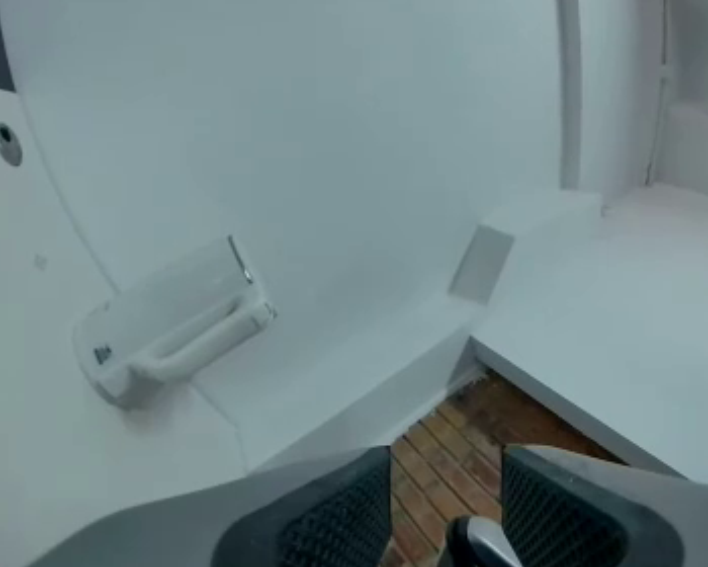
What depth would a depth sensor at the camera report for point (x=352, y=79)?
a. 79.8 cm b. 52.3 cm
Answer: b. 52.3 cm
Need depth of point (x=294, y=112) from the camera.
a. 51.0 cm b. 23.9 cm
Answer: a. 51.0 cm
How far into the scene is point (x=266, y=385), counting from the camera?
a. 68.6 cm b. 32.5 cm
Answer: a. 68.6 cm
